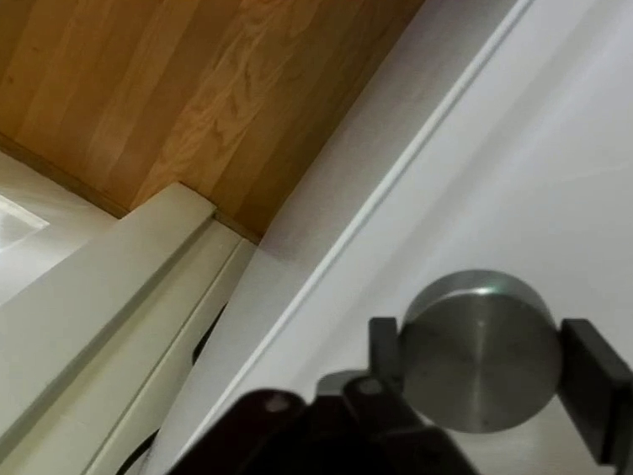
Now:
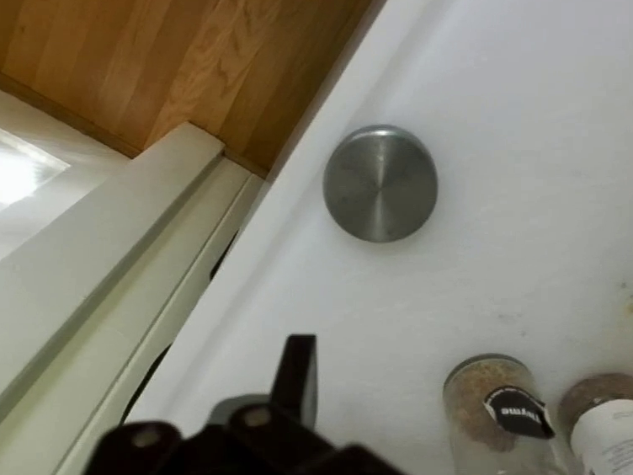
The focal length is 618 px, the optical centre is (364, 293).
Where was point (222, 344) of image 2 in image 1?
out of view
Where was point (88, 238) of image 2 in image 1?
[58, 313]
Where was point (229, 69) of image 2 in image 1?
[225, 131]
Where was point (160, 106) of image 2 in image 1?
[150, 165]
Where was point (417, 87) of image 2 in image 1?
[502, 201]
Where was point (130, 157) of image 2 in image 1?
[116, 216]
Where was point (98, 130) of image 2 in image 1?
[82, 186]
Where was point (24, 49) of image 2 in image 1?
[11, 100]
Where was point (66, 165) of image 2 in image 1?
[44, 223]
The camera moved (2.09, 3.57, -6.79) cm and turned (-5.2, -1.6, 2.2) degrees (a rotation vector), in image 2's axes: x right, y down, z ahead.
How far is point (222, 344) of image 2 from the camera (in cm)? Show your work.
Same point in image 1: out of view, so can't triangulate
Depth by eye ≈ 28.6 cm
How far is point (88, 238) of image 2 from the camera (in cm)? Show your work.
Same point in image 1: (58, 313)
Lens distortion: small
Corrected for the turn = (58, 313) rotated by (5.2, 1.6, -2.2) degrees = (79, 268)
Disparity in y = 268 - 238 = 30 px
Pixels from centre = 268 - 293 = -25 px
Depth = (focal length × move down - pixels from centre × move ahead) / disparity = (618 × 3.57 - (-25) × (-6.79)) / 30 = (2206.26 - 169.75) / 30 = 2036.51 / 30 = 67.9 cm
